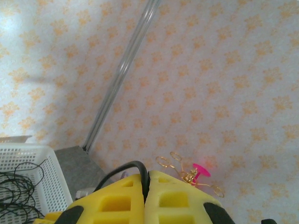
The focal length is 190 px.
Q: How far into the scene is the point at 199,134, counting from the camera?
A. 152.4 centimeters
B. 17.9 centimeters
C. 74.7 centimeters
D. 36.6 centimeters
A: C
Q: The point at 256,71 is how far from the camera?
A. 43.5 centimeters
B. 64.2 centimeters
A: B
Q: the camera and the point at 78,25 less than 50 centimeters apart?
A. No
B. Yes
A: A
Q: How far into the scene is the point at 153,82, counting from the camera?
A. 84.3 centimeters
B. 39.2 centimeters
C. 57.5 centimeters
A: A
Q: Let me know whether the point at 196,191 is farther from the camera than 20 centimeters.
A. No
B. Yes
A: A
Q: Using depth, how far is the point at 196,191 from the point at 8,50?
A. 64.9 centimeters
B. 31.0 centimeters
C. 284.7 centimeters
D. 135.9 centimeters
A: A
